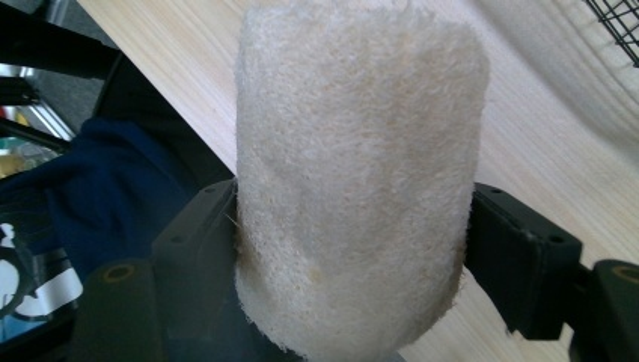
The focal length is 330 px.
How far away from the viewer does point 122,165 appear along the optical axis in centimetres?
31.8

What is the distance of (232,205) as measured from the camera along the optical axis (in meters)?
0.089

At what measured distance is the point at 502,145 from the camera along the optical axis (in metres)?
0.173

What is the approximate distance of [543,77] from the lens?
15.9cm

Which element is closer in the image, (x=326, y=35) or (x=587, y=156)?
(x=326, y=35)

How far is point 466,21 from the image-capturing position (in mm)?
165

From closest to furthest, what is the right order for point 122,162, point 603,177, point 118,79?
point 603,177 → point 122,162 → point 118,79

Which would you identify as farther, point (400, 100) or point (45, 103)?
point (45, 103)

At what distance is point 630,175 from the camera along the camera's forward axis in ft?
0.514

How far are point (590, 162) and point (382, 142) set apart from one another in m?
0.156

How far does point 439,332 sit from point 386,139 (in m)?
0.192

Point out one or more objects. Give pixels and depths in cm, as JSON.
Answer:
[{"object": "sponge", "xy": [354, 174], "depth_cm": 6.5}]

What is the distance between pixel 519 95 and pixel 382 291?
14.2cm

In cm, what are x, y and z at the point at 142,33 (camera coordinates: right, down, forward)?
(-12.8, -10.6, 23.5)

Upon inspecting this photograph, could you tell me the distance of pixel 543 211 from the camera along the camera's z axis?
17.3 cm

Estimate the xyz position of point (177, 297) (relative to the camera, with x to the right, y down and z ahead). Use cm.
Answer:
(-2.9, 2.4, 6.8)

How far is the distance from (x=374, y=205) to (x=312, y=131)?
2.0 cm

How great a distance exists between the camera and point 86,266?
295mm
